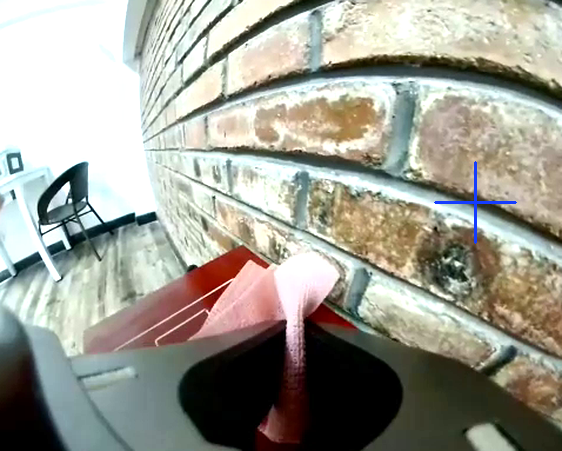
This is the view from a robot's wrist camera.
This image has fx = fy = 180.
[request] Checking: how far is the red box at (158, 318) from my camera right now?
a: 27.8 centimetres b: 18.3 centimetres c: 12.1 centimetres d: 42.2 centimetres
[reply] c: 12.1 centimetres
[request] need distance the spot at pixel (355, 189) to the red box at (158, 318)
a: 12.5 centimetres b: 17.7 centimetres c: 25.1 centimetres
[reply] b: 17.7 centimetres
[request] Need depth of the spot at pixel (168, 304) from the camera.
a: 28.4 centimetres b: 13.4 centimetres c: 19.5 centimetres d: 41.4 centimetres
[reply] b: 13.4 centimetres
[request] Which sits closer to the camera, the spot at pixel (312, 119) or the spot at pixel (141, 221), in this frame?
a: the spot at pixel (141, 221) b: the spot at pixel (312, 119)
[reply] b: the spot at pixel (312, 119)
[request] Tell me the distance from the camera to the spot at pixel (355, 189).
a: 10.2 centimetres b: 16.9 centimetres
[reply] a: 10.2 centimetres
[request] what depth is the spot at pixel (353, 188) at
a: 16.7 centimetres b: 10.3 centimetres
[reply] b: 10.3 centimetres
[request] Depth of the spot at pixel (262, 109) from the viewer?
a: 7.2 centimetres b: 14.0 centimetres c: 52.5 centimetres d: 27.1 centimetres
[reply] b: 14.0 centimetres
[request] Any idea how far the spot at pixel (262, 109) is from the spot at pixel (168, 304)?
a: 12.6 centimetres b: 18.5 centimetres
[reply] b: 18.5 centimetres
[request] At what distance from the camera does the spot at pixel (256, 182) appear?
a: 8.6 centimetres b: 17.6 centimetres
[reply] b: 17.6 centimetres
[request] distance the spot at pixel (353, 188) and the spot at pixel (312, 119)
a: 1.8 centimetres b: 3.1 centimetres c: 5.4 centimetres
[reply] c: 5.4 centimetres
